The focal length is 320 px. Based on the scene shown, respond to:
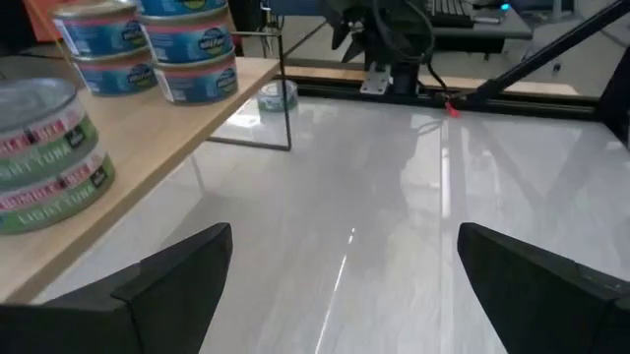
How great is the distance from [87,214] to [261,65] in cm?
29.0

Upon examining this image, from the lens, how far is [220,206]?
424 mm

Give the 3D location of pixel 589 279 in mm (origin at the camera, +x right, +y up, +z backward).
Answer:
(57, -21, -66)

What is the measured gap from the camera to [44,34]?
3748 mm

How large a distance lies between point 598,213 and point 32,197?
1.808 feet

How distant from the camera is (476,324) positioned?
0.941 feet

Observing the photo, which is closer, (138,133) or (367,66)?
(138,133)

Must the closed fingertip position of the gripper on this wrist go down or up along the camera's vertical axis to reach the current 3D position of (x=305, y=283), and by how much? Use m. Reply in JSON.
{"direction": "down", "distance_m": 0.087}

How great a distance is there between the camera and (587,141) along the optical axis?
516 mm

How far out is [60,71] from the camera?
10.191 ft

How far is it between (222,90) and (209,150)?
8.91 inches

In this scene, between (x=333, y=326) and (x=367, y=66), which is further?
(x=367, y=66)

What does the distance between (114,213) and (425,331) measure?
0.268 metres

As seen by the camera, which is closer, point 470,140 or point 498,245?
point 498,245

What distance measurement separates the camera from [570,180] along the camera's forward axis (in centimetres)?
44.0

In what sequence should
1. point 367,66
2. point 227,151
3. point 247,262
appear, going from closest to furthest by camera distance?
point 247,262 < point 227,151 < point 367,66

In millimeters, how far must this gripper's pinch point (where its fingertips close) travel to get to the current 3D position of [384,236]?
277

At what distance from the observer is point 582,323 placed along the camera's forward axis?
0.206 ft

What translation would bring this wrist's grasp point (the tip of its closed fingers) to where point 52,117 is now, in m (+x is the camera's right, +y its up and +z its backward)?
(-0.160, 0.055, -0.069)

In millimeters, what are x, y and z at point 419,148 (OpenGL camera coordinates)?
(165, 52, -516)

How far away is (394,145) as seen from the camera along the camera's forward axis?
52.6cm

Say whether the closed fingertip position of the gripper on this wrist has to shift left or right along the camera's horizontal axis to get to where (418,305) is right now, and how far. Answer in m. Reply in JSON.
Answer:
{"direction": "right", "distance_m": 0.087}

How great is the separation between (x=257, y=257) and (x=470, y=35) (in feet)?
2.733

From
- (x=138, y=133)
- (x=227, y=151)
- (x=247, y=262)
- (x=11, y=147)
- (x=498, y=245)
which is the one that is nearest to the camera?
(x=498, y=245)

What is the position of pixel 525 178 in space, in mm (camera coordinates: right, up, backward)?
(293, 4, -447)

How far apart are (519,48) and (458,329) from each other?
88.4 centimetres

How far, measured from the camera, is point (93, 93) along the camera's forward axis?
0.351 meters
